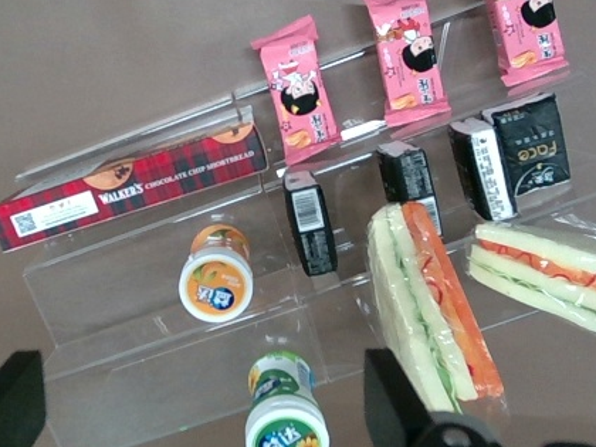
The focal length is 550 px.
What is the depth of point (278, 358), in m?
0.43
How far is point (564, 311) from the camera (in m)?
0.37
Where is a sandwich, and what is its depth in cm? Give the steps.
Pixel: (430, 329)
Edges: (379, 210), (460, 402)
Apparent size = sqrt((460 - 379)^2 + (402 - 210)^2) = 208 px
Actual size: about 13.8 cm
Distance = focal length * actual size / apparent size = 550 * 13.8 / 208 = 36.5 cm
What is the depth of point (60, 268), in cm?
58.2
